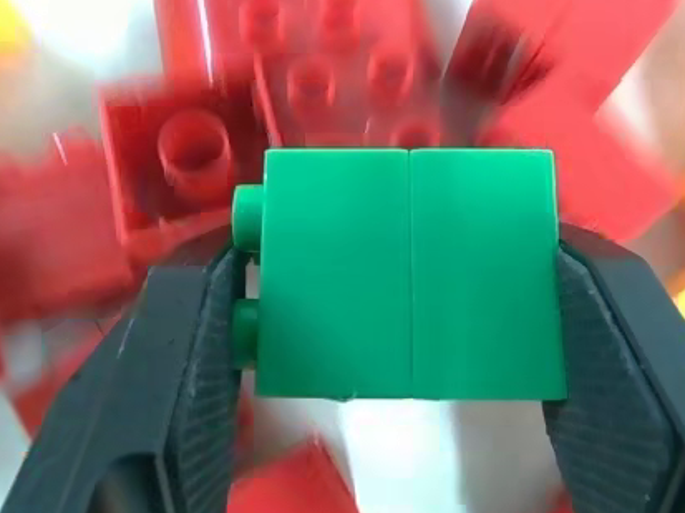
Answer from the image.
teleop here, will the green block seen at 402,268 fit between the pads at 0.9 cm open?
A) Yes
B) No
Answer: B
Measure longest side of the green block seen at 402,268. In centimeters, please.
Answer: 3.3 cm
Estimate how far from the lens the green block seen at 402,268 is.
A) 8.7 cm
B) 33.9 cm
C) 17.2 cm
D) 4.4 cm
Answer: A
